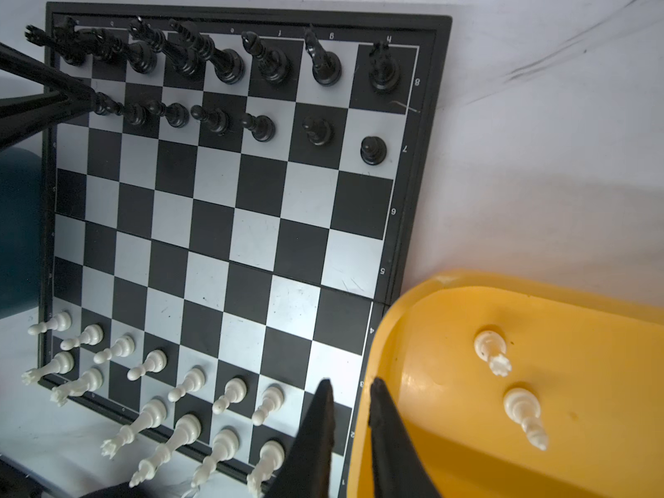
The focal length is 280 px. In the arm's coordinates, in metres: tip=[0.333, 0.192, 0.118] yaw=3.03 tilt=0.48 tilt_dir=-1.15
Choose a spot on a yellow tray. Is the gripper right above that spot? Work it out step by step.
Yellow tray: at (608, 366)
Going straight down, the gripper lands at: (380, 312)
Error right in the picture ≈ 0.132 m
Error up in the picture ≈ -0.026 m
Picture right, in the arm's axes = (cos(yaw), sin(yaw)) = (cos(3.03), sin(3.03)) = (-0.994, 0.111)
Picture up, in the arm's axes = (-sin(yaw), cos(yaw)) = (-0.111, -0.994)
Move = error right × picture right + error up × picture up = 0.132 × (-0.994, 0.111) + (-0.026) × (-0.111, -0.994) = (-0.128, 0.040) m
Goal = tip + move = (0.333, 0.192) + (-0.128, 0.040) = (0.205, 0.232) m
Length of the move = √((-0.128)² + 0.040²) = 0.134 m
Lined up (within 0.02 m)? 0.134 ≥ 0.02, so no
